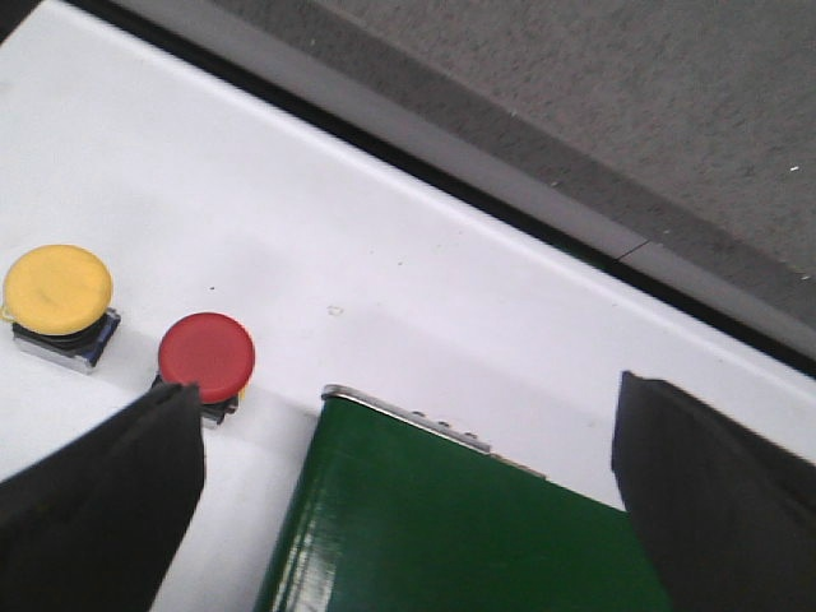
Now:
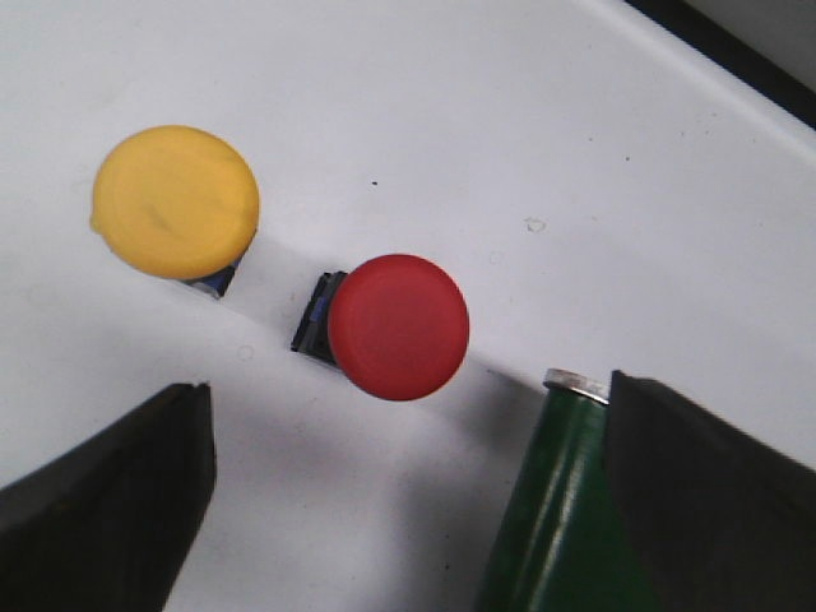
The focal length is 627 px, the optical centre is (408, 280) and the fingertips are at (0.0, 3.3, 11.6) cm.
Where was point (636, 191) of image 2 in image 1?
[409, 285]
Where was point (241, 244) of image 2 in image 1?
[99, 310]
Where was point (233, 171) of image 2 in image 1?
[95, 268]
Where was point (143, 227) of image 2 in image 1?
[35, 302]
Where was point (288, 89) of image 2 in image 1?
[149, 229]
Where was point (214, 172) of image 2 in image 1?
[82, 268]
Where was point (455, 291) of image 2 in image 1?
[244, 333]
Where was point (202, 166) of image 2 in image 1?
[74, 265]
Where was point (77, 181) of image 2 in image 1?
out of view
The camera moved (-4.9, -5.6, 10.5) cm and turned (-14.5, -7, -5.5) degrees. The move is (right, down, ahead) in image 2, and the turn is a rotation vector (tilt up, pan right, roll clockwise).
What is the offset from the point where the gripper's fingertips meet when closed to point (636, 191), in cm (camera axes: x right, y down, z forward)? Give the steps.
Same point in image 1: (409, 285)
Lens distortion: small
With the camera's turn undone = (409, 285) rotated by (14.5, 7, 5.5) degrees = (495, 126)
Disparity in x = 495 - 636 = -141 px
Pixels from centre = 495 - 408 = 87 px
Depth = (focal length * move right - pixels from centre * move ahead) / disparity = (627 * (-4.9) - 87 * 10.5) / (-141) = (-3072.3 - 913.5) / (-141) = -3985.8 / (-141) = 28.3 cm
Right of the camera = (x - centre x) * depth / focal length = (636 - 408) * 28.3 / 627 = 10.3 cm
Down from the camera = (y - centre y) * depth / focal length = (191 - 280) * 28.3 / 627 = -4.0 cm
Offset = (right, down, depth) - fingertips = (10.3, -4.0, 28.3) - (0.0, 3.3, 11.6) = (10.3, -7.3, 16.7) cm
Would closing now pinch that exact spot? no
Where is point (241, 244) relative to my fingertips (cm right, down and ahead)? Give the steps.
Same point in image 1: (99, 310)
Lens distortion: small
With the camera's turn undone = (99, 310) rotated by (14.5, 7, 5.5) degrees = (189, 126)
Disparity in y = 126 - 244 = -118 px
Pixels from centre = 126 - 280 = -154 px
Depth = (focal length * move down - pixels from centre * move ahead) / disparity = (627 * (-5.6) - (-154) * 10.5) / (-118) = (-3511.2 - (-1617)) / (-118) = -1894.2 / (-118) = 16.1 cm
Right of the camera = (x - centre x) * depth / focal length = (241 - 408) * 16.1 / 627 = -4.3 cm
Down from the camera = (y - centre y) * depth / focal length = (244 - 280) * 16.1 / 627 = -0.9 cm
Offset = (right, down, depth) - fingertips = (-4.3, -0.9, 16.1) - (0.0, 3.3, 11.6) = (-4.3, -4.2, 4.5) cm
Would closing now pinch that exact spot? no
